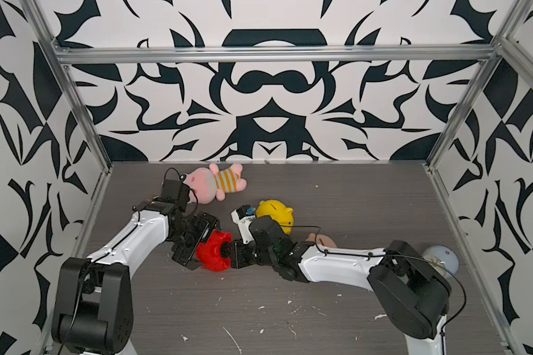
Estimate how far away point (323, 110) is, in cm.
111.8
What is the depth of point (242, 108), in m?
1.103
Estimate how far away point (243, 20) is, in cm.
89.5
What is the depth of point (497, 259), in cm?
94.6
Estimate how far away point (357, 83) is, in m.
1.047
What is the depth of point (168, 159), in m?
1.266
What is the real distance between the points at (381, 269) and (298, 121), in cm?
71.7
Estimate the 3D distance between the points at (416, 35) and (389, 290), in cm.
75.1
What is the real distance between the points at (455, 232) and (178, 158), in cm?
96.3
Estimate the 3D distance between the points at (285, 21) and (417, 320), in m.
0.763
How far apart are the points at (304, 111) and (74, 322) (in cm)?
88.4
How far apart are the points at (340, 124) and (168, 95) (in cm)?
56.7
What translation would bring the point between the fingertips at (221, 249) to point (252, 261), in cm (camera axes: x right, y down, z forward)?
8.1, 1.3, -9.8
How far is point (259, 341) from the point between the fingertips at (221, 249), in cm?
24.6
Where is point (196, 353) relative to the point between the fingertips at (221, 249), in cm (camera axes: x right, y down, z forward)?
-5.4, 24.3, -7.2
